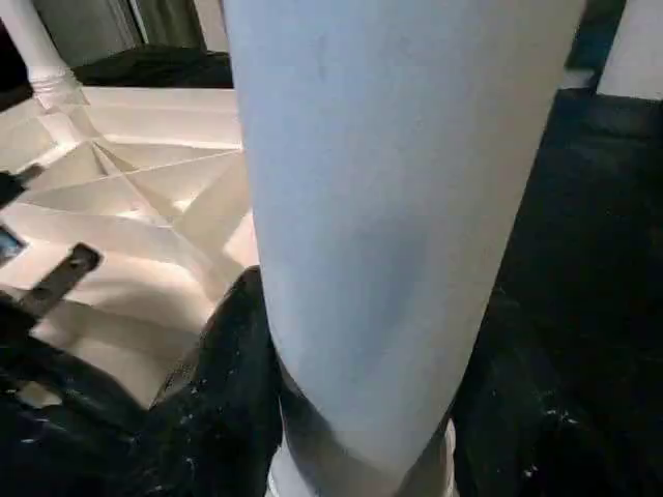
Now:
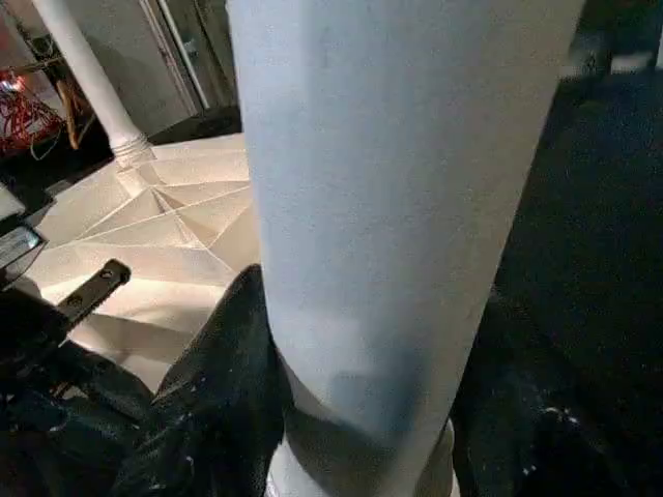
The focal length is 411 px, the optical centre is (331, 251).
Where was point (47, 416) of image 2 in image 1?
[18, 431]
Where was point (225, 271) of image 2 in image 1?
[189, 251]
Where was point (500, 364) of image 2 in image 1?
on the gripper
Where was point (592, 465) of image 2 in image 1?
on the gripper
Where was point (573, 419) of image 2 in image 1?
on the gripper
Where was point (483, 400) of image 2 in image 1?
on the gripper
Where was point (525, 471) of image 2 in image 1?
on the gripper
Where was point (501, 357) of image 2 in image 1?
on the gripper
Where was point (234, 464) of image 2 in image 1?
on the gripper
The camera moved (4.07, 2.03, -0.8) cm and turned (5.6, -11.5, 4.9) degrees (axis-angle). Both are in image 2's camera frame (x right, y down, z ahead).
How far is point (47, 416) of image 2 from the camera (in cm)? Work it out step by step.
Match in image 1: (18, 431)
Lens distortion: small
With the camera's turn undone = (18, 431) rotated by (-5.6, 11.5, -4.9) degrees = (137, 478)
Disparity in x = 137 - 47 = 90 px
Pixels from centre = 137 - 331 = -194 px
Depth = (focal length · move right - pixels from centre · move ahead) / disparity = (411 · 4.07 - (-194) · (-0.8)) / 90 = (1672.77 - 155.2) / 90 = 1517.57 / 90 = 16.9 cm
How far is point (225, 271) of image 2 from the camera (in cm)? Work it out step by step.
Match in image 1: (189, 251)
Lens distortion: small
With the camera's turn undone = (189, 251) rotated by (-5.6, 11.5, -4.9) degrees = (278, 299)
Disparity in x = 278 - 225 = 53 px
Pixels from centre = 278 - 331 = -53 px
Depth = (focal length · move right - pixels from centre · move ahead) / disparity = (411 · 4.07 - (-53) · (-0.8)) / 53 = (1672.77 - 42.4) / 53 = 1630.37 / 53 = 30.8 cm
